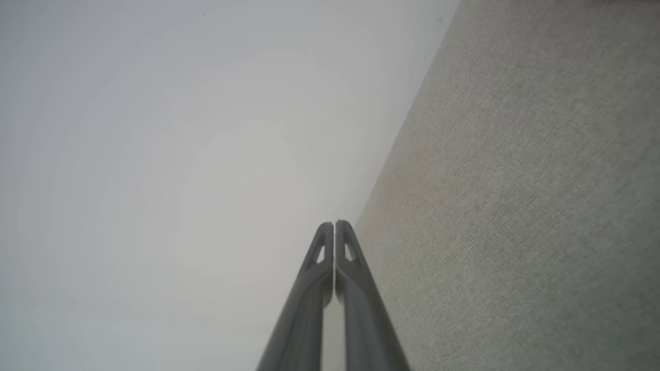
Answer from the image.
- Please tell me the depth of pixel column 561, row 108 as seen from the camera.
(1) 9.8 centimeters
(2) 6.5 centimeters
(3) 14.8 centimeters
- 3
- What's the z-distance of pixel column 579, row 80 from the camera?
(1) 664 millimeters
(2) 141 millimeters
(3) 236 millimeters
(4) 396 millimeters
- 2
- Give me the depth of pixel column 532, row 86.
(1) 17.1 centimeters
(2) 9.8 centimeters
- 1
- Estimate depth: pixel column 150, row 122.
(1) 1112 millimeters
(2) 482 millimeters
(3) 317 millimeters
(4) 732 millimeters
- 2
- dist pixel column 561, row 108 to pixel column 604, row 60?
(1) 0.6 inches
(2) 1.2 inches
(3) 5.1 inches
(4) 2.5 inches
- 2
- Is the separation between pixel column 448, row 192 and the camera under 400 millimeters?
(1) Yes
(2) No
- 1
